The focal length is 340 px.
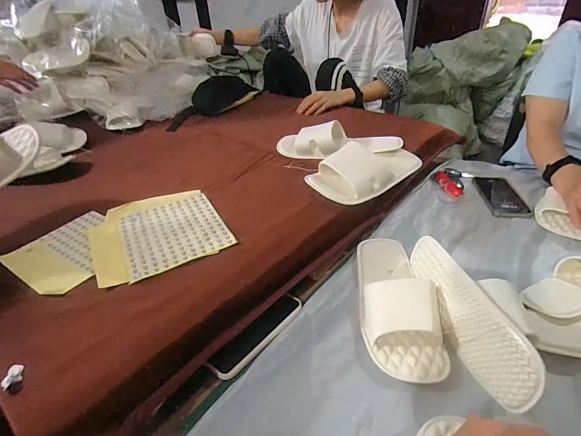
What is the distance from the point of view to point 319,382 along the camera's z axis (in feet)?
1.453

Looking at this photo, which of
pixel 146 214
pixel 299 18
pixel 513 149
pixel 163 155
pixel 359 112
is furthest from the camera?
pixel 299 18

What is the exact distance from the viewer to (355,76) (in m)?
1.257

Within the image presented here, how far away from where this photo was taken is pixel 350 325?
1.680 feet

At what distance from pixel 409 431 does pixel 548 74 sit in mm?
925

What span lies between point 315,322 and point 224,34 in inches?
51.55

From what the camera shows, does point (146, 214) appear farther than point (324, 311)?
Yes

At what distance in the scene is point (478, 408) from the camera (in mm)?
408

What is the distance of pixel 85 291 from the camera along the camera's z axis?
17.74 inches

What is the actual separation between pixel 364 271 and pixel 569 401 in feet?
1.007

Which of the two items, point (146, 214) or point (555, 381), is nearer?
point (555, 381)

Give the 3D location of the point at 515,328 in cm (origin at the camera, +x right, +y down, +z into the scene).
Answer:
(24.6, 12.1, 37.1)

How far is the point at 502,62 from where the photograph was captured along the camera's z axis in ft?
7.679

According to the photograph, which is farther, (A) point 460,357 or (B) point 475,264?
(B) point 475,264

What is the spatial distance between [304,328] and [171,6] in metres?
2.329

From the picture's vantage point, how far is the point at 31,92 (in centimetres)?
95.2

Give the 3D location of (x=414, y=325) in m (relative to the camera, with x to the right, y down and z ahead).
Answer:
(0.174, 0.150, 0.475)

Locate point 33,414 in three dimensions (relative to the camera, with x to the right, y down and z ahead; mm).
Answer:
(-250, 192, 330)

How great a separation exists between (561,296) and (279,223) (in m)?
0.448

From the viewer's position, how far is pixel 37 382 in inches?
13.99

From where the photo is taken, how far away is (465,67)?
243.5 centimetres

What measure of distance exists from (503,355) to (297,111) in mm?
805

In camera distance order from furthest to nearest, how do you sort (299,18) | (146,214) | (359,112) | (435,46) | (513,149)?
(435,46) > (299,18) > (513,149) > (359,112) > (146,214)
